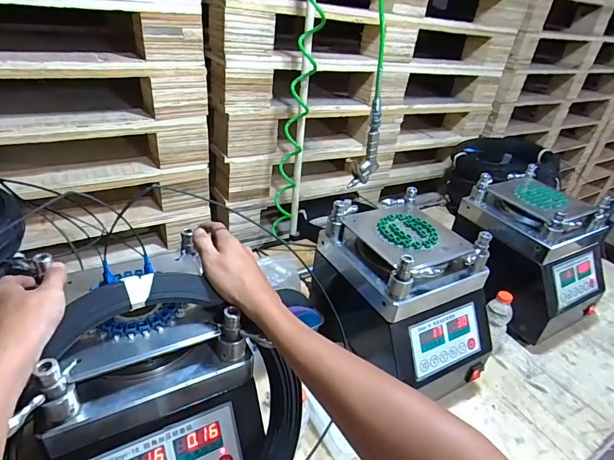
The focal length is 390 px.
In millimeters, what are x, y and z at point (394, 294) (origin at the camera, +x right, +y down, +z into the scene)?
(130, 96, 573)

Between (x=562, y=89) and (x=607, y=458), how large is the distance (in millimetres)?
1507

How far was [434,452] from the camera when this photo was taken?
0.28 m

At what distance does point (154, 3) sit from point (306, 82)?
0.35 m

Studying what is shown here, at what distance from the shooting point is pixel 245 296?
418 mm

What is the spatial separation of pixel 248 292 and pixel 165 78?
60.9 centimetres

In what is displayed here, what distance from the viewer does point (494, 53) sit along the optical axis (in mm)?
1267

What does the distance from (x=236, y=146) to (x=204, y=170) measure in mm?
102

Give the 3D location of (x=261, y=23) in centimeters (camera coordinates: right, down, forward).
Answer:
(-10.0, -45.6, 85.2)

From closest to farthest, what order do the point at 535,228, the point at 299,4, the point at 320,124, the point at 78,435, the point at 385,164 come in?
the point at 78,435 → the point at 535,228 → the point at 299,4 → the point at 320,124 → the point at 385,164

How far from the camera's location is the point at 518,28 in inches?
48.82

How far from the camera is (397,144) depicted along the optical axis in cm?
127.4

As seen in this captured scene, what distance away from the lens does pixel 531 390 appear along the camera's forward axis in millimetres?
747

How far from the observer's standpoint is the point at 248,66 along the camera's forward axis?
0.90 meters

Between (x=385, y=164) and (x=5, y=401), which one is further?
(x=385, y=164)

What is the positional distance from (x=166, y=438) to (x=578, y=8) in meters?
1.84

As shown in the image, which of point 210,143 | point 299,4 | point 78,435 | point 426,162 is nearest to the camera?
point 78,435

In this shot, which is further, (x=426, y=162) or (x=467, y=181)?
(x=426, y=162)

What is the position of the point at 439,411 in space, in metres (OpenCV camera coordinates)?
(0.103, 0.141, 0.298)

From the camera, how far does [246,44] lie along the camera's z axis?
0.87 m

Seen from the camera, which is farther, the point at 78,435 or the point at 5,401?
the point at 78,435

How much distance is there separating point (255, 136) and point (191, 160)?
0.564 feet

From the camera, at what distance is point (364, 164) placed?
0.81 meters
